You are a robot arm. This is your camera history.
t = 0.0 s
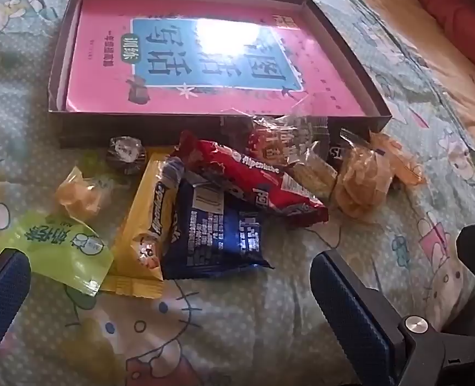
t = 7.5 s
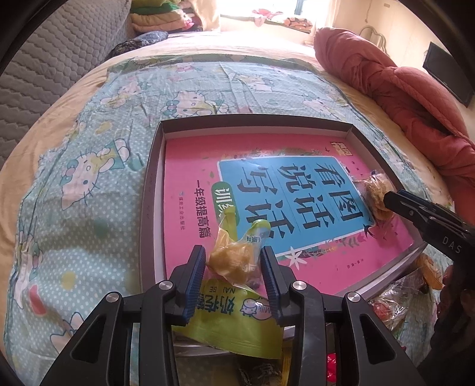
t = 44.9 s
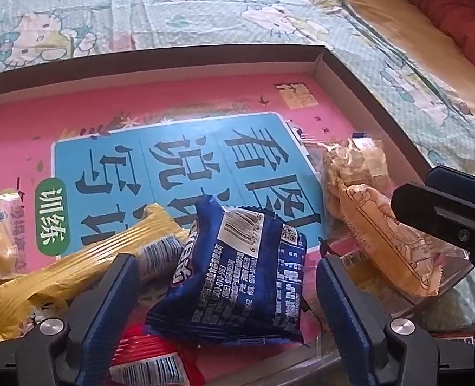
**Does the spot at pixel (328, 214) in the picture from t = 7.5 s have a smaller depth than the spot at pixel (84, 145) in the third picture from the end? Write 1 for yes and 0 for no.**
1

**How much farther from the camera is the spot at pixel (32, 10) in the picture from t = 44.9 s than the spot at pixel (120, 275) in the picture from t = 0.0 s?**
4.0 in.

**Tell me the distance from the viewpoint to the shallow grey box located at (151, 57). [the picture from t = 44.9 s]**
9.2 in.

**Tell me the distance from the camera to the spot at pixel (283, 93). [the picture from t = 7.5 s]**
13.3 in.

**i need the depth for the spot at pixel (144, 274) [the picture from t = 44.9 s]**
5.5 in.

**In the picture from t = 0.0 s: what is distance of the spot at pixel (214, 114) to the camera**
9.4 in.

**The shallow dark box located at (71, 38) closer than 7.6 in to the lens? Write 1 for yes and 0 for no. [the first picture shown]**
0

